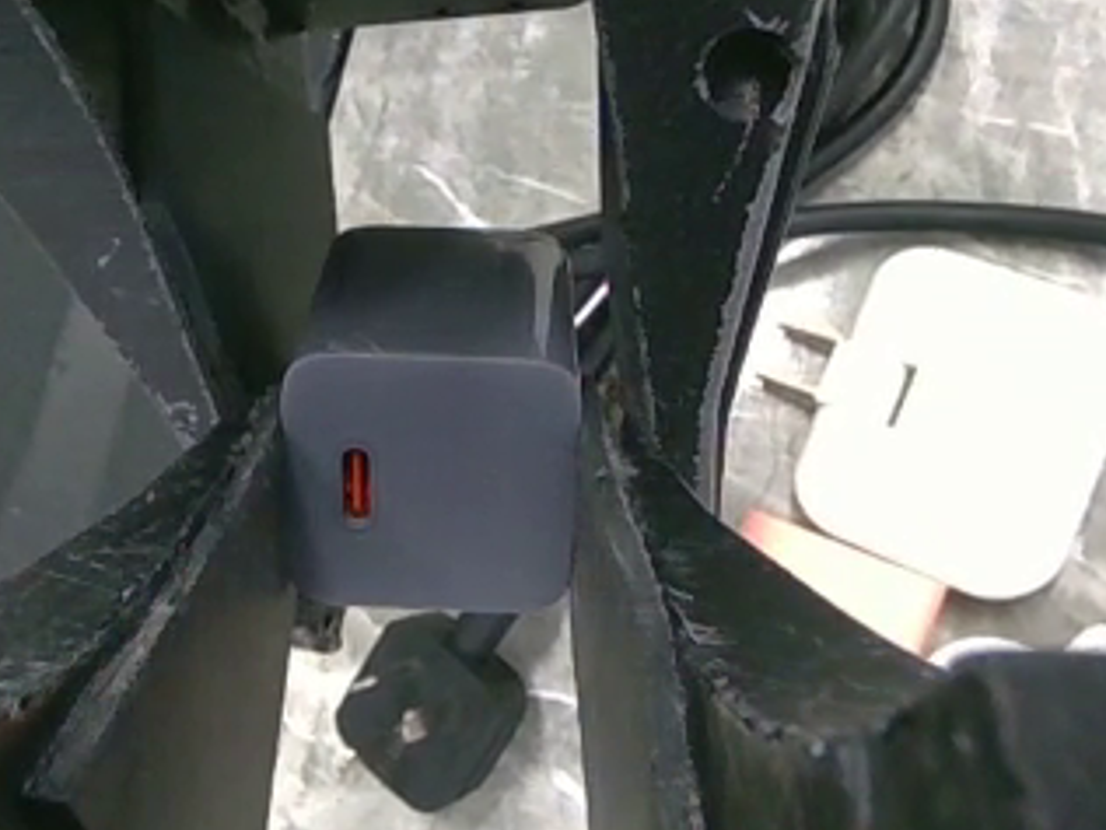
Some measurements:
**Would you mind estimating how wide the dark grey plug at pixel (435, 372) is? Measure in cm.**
roughly 2.8 cm

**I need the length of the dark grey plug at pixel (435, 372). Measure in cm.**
About 4.0 cm.

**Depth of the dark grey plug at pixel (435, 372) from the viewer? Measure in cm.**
Roughly 12.7 cm from the viewpoint.

